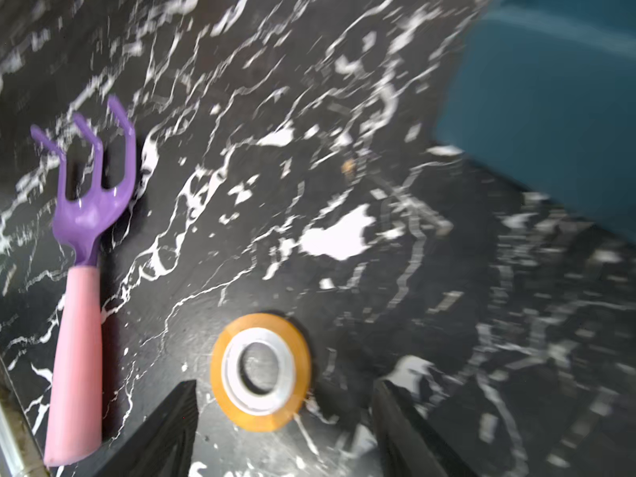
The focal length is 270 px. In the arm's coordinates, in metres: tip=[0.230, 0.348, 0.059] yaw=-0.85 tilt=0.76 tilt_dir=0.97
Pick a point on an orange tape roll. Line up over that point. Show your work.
Orange tape roll: pixel (261, 413)
Going straight down, the gripper lands at: (306, 373)
Offset right in the image ≈ -0.023 m
Offset up in the image ≈ -0.018 m
Image right, in the arm's axes = (cos(yaw), sin(yaw)) = (cos(-0.85), sin(-0.85)) = (0.660, -0.751)
Image up, in the arm's axes = (-sin(yaw), cos(yaw)) = (0.751, 0.660)
Move = offset right × image right + offset up × image up = -0.023 × (0.660, -0.751) + (-0.018) × (0.751, 0.660) = (-0.029, 0.005) m
Goal = tip + move = (0.230, 0.348) + (-0.029, 0.005) = (0.201, 0.353) m
Distance to move = √((-0.029)² + 0.005²) = 0.029 m
Lined up to begin with (within 0.02 m)? 0.029 ≥ 0.02, so no
